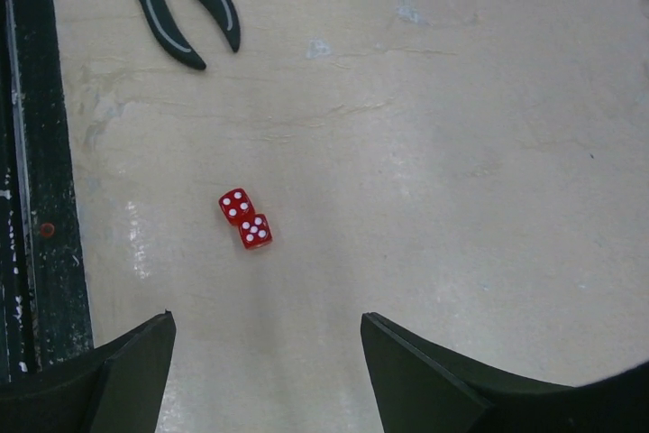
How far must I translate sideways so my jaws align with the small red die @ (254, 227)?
0.8 centimeters left.
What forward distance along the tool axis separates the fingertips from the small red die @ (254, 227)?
Approximately 8.4 centimeters.
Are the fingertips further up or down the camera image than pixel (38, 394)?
Up.
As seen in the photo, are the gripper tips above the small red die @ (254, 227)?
No.
